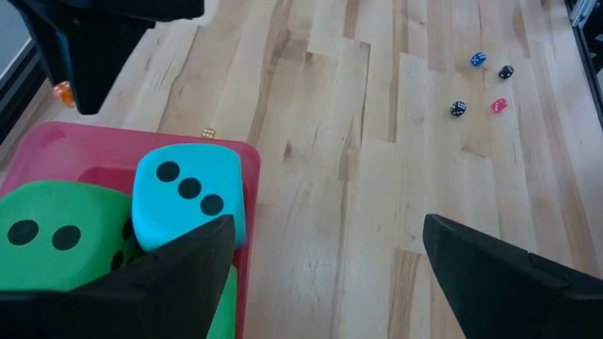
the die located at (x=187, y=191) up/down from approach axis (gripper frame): Down 4 cm.
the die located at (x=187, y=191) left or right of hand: Left.
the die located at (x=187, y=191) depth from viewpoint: 23 cm.
